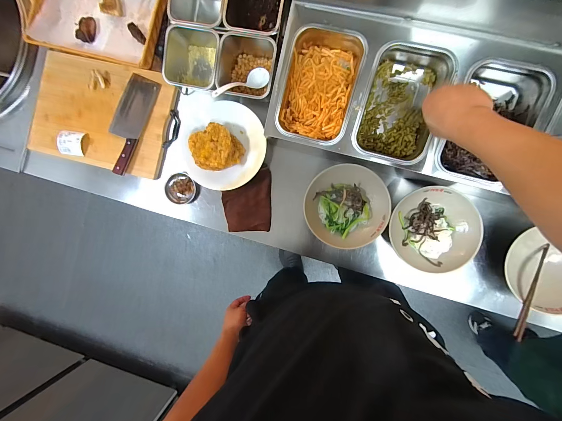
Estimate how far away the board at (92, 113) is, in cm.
73.8
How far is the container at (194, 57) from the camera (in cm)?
64.6
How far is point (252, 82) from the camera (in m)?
0.646
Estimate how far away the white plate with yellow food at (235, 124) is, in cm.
69.1
